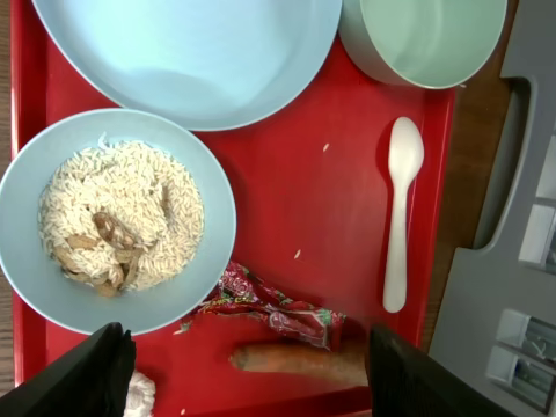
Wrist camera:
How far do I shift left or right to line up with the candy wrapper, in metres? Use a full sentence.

The off-center distance of the candy wrapper from the gripper centerline is 0.004 m left.

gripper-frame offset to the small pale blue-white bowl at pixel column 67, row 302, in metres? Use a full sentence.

The fingertips will meet the small pale blue-white bowl at pixel column 67, row 302 after a gripper-frame move of 0.099 m left, 0.064 m down and 0.090 m forward.

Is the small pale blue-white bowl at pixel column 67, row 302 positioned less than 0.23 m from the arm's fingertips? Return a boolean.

True

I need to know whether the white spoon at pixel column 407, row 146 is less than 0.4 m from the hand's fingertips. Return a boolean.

True

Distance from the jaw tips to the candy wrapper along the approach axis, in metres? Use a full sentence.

The candy wrapper lies ahead of the gripper tips, along the gripper axis, by 0.141 m.

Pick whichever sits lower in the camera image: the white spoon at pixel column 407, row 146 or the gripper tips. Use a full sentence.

In the camera image, the gripper tips appear lower than the white spoon at pixel column 407, row 146.

